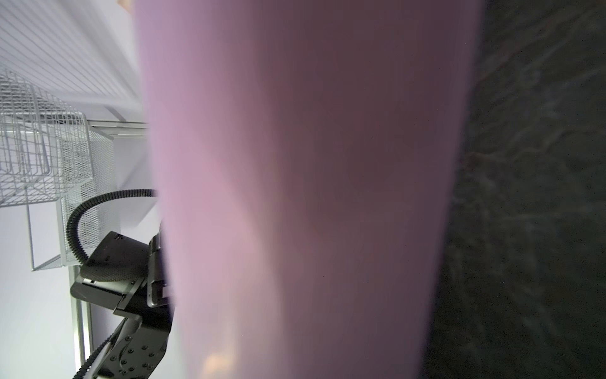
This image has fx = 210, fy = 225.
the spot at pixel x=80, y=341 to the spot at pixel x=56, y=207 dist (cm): 35.5
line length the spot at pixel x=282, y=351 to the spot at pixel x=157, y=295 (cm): 19.7
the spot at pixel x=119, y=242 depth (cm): 25.7
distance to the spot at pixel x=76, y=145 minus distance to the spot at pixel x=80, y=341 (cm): -14.4
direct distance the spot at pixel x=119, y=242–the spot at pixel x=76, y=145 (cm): 26.8
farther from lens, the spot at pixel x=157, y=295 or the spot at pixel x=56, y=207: spot at pixel x=56, y=207
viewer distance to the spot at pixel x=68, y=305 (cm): 54.3
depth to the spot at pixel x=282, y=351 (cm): 8.5
